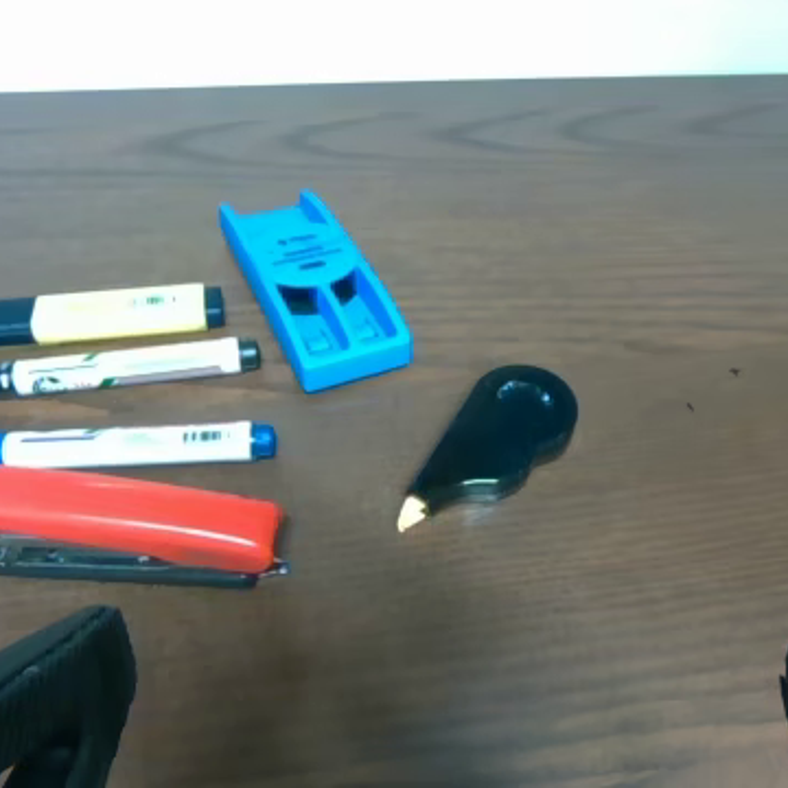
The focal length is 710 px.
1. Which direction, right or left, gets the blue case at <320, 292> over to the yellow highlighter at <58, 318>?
left
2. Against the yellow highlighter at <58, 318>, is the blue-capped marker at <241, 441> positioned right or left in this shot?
right
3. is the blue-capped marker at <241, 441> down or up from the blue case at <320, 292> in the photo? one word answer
down
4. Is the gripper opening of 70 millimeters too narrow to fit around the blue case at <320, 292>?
nope
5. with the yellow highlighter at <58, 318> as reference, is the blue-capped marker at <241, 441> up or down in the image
down
